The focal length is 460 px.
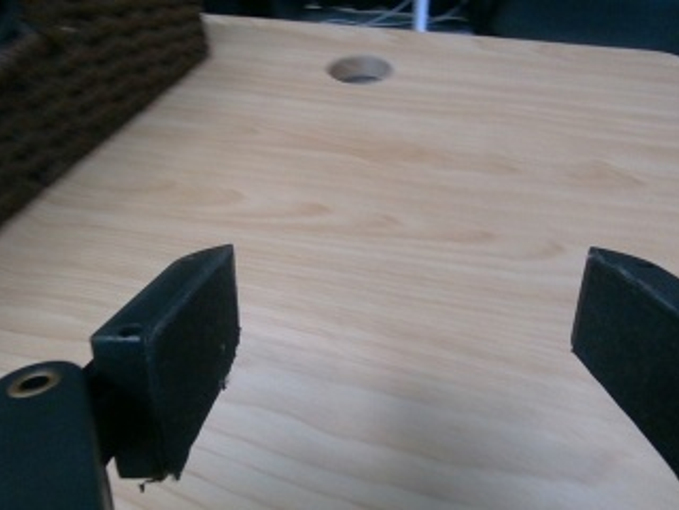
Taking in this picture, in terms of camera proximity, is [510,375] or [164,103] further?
[164,103]

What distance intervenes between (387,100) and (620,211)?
16.7cm

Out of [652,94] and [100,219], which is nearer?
[100,219]

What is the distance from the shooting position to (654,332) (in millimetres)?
74

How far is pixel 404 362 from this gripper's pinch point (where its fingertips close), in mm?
78

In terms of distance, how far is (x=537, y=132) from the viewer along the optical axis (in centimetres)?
28.5

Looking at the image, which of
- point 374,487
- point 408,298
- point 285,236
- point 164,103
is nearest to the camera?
point 374,487

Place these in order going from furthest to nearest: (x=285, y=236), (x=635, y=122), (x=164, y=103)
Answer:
(x=164, y=103) > (x=635, y=122) > (x=285, y=236)

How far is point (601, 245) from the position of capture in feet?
0.712

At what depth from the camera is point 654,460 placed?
0.490 feet

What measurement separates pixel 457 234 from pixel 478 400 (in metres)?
0.087

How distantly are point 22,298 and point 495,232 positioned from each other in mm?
223

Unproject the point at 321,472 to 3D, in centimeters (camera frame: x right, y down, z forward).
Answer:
(-0.6, 7.2, 15.4)

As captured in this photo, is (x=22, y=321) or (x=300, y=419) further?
(x=22, y=321)

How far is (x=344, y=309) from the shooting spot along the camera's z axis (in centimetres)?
20.0

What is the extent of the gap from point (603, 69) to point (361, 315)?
0.964 feet

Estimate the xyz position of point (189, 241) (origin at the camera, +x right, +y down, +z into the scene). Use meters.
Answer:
(-0.074, -0.007, 0.233)

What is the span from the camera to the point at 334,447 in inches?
6.27

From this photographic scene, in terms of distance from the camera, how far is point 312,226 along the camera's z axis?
236mm

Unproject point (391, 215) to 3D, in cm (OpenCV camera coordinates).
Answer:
(2.7, -2.0, 23.8)

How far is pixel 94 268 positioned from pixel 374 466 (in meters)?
0.159

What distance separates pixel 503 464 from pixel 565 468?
20 mm

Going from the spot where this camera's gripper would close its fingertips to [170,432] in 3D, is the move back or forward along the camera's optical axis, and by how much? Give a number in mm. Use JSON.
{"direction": "back", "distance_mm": 41}

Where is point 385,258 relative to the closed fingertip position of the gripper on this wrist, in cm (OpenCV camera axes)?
(0.8, -0.5, 10.7)

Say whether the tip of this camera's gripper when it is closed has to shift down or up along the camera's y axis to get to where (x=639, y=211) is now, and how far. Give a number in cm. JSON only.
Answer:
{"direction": "up", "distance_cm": 2.9}

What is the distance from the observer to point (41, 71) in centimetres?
24.5

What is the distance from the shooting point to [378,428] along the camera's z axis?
0.163 meters
